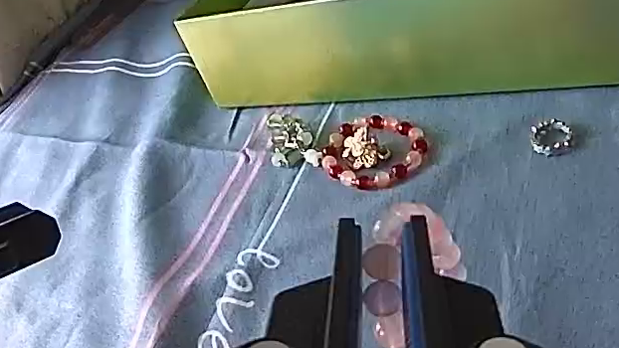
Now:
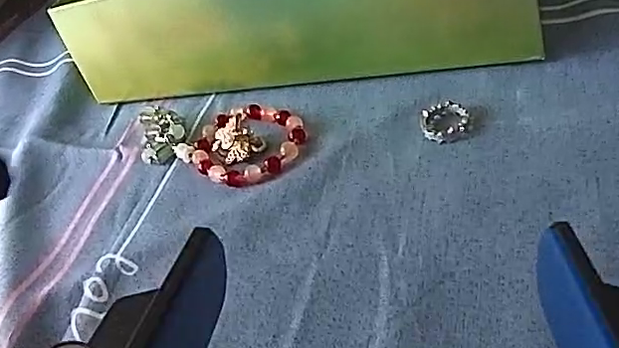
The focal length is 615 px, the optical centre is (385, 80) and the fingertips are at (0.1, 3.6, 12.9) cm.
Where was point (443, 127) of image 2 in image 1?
[550, 142]
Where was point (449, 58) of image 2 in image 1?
[551, 79]
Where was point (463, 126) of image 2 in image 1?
[567, 142]
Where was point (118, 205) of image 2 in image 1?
[252, 204]
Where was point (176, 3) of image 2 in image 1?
[301, 23]
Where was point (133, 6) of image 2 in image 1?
[260, 24]
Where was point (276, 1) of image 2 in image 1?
[393, 24]
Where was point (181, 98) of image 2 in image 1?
[302, 106]
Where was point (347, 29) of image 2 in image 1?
[459, 51]
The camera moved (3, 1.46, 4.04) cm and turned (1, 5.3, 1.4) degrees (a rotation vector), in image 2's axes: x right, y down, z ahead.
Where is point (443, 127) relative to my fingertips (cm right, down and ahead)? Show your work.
Match in image 1: (550, 142)
Lens distortion: too large to triangulate
Estimated depth: about 26.2 cm
Right of the camera = (x - centre x) * depth / focal length = (443 - 385) * 26.2 / 615 = 2.5 cm
Down from the camera = (y - centre y) * depth / focal length = (127 - 80) * 26.2 / 615 = 2.0 cm
From the fingertips = (right, down, depth) - fingertips = (2.5, 2.0, 26.2) - (0.1, 3.6, 12.9) = (2.4, -1.6, 13.3) cm
Between the fingers? no
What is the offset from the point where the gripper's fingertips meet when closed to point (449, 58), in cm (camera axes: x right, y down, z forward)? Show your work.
Match in image 1: (551, 79)
Lens distortion: too large to triangulate
Estimated depth: about 29.3 cm
Right of the camera = (x - centre x) * depth / focal length = (449 - 385) * 29.3 / 615 = 3.0 cm
Down from the camera = (y - centre y) * depth / focal length = (58 - 80) * 29.3 / 615 = -1.0 cm
From the fingertips = (right, down, depth) - fingertips = (3.0, -1.0, 29.3) - (0.1, 3.6, 12.9) = (2.9, -4.6, 16.4) cm
Between the fingers? no
